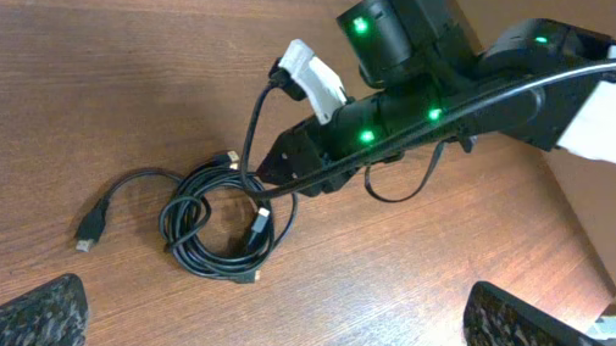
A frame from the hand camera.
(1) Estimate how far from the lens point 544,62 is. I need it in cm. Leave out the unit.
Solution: 24.1
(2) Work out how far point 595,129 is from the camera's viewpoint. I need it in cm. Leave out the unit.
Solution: 24.5
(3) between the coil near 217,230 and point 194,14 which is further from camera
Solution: point 194,14
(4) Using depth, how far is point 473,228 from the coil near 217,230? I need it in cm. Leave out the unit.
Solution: 45.3
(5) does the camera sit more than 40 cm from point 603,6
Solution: Yes.
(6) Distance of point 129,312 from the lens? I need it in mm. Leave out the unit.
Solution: 354
